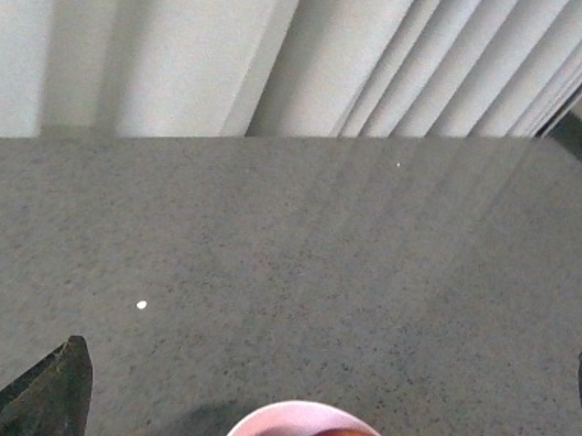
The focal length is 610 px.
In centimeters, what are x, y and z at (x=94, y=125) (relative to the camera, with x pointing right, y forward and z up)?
(-17.4, 53.4, 8.2)

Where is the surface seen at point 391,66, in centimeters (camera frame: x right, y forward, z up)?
(10.8, 66.4, 16.4)

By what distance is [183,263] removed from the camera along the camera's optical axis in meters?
0.436

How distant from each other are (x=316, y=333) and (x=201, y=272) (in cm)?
9.4

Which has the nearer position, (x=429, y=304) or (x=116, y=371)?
(x=116, y=371)

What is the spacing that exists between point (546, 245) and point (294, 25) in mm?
387

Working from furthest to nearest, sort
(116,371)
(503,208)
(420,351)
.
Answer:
(503,208), (420,351), (116,371)

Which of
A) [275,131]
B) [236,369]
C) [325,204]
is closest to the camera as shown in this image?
[236,369]

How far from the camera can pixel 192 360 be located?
372 mm

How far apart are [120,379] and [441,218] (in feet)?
1.361

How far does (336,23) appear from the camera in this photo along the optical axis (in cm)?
57.2

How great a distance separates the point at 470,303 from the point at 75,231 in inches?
13.69

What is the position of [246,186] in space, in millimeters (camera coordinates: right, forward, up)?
(-40, 548, 29)

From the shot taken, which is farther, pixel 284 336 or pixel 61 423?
pixel 284 336

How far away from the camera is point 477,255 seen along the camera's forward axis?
0.626 meters

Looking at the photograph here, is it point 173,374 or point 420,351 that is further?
point 420,351

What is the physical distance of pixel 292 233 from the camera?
0.521 meters

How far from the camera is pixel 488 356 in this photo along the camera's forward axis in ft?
1.646

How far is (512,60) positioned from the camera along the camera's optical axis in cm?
76.8

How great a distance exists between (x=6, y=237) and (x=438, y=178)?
1.634 feet

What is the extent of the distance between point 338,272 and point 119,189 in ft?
0.618

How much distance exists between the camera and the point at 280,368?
397 millimetres

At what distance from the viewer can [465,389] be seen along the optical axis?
0.458 meters
